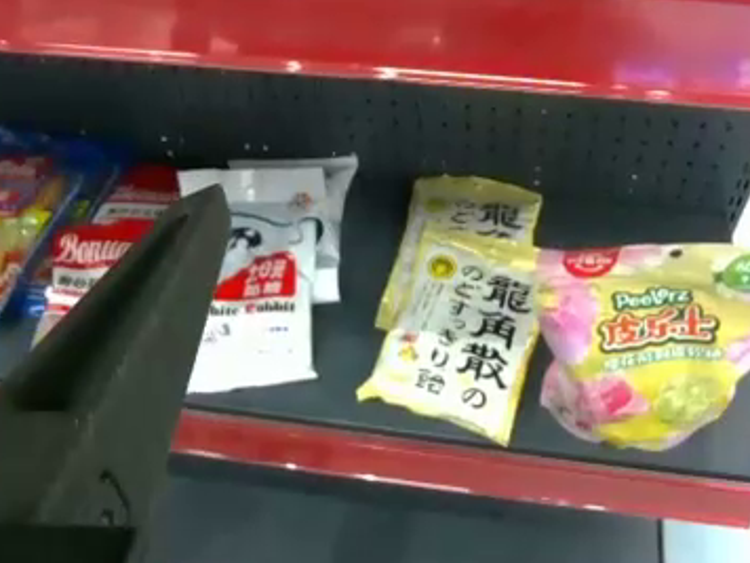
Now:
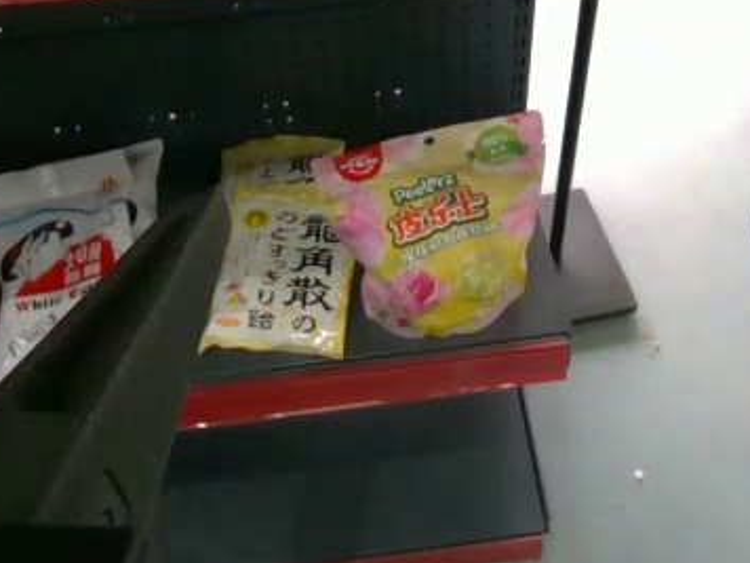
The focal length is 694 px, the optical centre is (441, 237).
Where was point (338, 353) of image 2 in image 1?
[503, 438]
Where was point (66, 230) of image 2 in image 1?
[254, 240]
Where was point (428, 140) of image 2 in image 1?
[675, 252]
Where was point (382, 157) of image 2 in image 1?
[617, 259]
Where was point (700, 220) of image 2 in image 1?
out of view
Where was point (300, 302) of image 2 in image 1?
[474, 372]
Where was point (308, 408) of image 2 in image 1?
[458, 484]
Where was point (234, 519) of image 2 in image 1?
[339, 543]
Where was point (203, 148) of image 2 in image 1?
[394, 171]
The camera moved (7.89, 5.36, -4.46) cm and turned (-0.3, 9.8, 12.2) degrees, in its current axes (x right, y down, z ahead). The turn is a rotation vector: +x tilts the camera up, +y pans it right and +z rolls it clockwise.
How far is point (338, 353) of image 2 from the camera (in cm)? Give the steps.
Same point in image 1: (503, 438)
Lens distortion: small
Without the rotation = (503, 438) rotated by (0.3, -9.8, -12.2) degrees = (425, 428)
Shift in x = 425 - 338 = 87 px
Pixels from centre = 425 - 441 = -16 px
Depth = (focal length * move right - pixels from centre * move ahead) / shift = (694 * 7.89 - (-16) * (-4.46)) / 87 = (5475.66 - 71.36) / 87 = 5404.3 / 87 = 62.1 cm
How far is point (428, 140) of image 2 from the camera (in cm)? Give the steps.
Same point in image 1: (675, 252)
Lens distortion: small
Without the rotation = (675, 252) rotated by (0.3, -9.8, -12.2) degrees = (547, 212)
Shift in x = 547 - 428 = 119 px
Pixels from centre = 547 - 441 = 106 px
Depth = (focal length * move right - pixels from centre * move ahead) / shift = (694 * 7.89 - 106 * (-4.46)) / 119 = (5475.66 - (-472.76)) / 119 = 5948.42 / 119 = 50.0 cm
